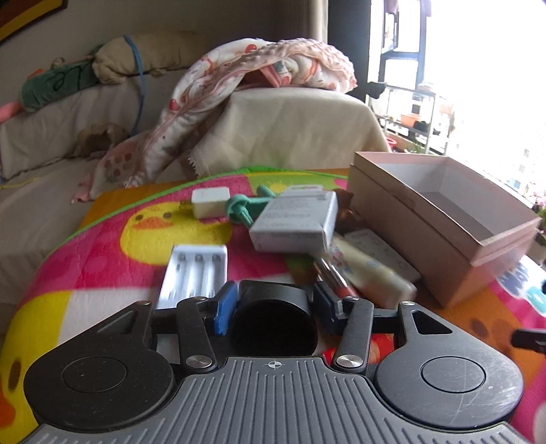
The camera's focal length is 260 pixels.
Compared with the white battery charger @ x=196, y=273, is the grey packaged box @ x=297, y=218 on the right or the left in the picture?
right

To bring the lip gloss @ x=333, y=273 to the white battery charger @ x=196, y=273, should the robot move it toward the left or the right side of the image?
left

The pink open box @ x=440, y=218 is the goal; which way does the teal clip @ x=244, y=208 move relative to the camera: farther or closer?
closer

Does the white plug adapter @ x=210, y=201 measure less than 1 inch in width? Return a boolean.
false

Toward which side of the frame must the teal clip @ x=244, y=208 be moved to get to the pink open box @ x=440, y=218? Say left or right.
right

